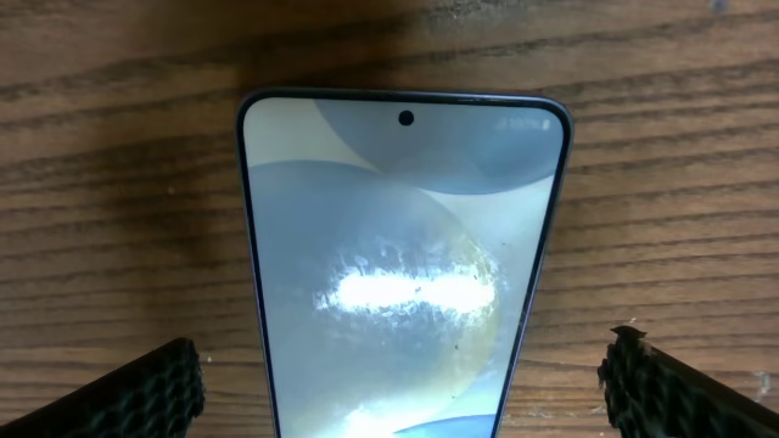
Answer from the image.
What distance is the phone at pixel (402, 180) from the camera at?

~0.093 m.

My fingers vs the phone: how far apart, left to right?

0.004 m to the right.

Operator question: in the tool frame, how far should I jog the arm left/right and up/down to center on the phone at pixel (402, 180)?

0.004 m to the right, 0.039 m up.

